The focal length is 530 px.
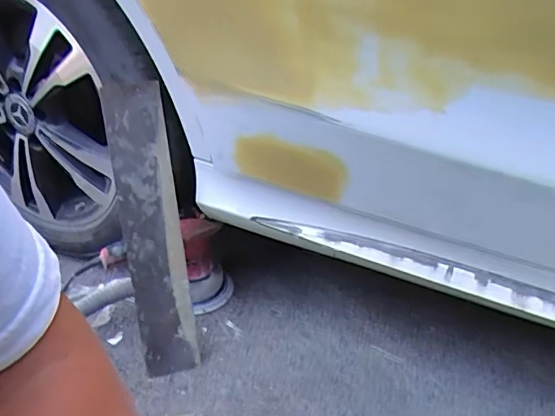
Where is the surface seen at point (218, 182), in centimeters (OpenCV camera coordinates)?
(-9.4, -4.1, 84.8)

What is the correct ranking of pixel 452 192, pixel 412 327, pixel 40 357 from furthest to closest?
pixel 412 327 > pixel 452 192 > pixel 40 357

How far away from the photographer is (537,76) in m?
0.67

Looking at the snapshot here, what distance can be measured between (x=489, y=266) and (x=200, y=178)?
0.46 metres

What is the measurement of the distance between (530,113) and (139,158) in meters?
0.56

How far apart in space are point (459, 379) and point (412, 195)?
1.315 feet

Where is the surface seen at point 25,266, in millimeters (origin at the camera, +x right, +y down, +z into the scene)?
(-126, 29, 268)

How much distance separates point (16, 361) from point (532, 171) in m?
0.60

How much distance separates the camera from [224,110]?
2.476ft

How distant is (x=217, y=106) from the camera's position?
2.494ft

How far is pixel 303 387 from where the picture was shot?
883 millimetres

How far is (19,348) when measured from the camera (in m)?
0.26

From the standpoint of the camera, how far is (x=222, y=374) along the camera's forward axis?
923 mm

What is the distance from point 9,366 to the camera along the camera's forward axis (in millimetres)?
257

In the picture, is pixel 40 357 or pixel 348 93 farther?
pixel 348 93

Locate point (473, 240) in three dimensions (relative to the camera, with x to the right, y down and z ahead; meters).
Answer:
(0.261, 0.044, 0.709)

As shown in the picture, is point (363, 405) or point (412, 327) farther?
point (412, 327)

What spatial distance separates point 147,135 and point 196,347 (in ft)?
1.23

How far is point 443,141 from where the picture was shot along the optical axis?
65.9 cm

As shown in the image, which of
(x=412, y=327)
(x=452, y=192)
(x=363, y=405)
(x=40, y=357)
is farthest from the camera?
(x=412, y=327)

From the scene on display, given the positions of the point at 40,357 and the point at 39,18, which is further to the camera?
the point at 39,18

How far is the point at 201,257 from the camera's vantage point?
38.19 inches

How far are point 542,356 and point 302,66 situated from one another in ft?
2.27
